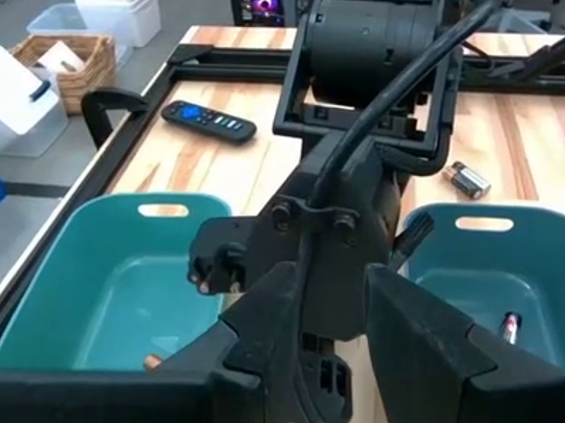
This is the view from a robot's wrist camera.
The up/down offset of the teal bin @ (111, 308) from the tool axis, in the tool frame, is 181 millimetres down.
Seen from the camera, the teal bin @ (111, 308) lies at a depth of 425 millimetres.
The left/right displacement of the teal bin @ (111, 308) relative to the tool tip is 178 millimetres left.
